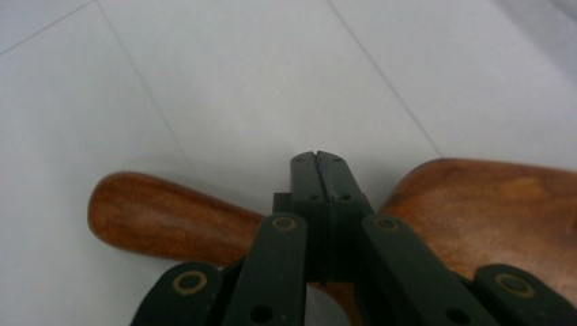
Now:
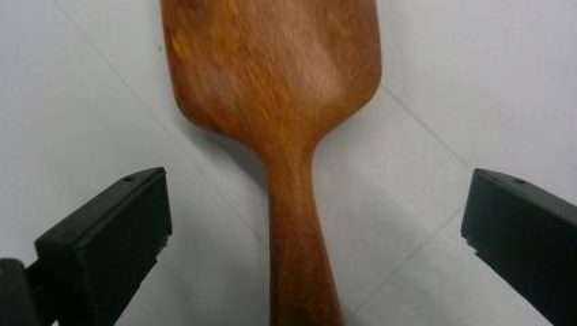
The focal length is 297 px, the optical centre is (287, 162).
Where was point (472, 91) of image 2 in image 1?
out of view
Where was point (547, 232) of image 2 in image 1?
on the gripper
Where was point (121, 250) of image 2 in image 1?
on the gripper
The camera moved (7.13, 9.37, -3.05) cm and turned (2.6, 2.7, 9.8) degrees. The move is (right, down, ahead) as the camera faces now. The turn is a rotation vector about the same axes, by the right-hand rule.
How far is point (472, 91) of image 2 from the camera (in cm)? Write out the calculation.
Match in image 1: out of view, so can't triangulate
Depth: about 14.2 cm
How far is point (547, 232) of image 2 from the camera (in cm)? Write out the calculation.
Match in image 1: it moves with the camera, so can't triangulate
Depth: about 6.4 cm
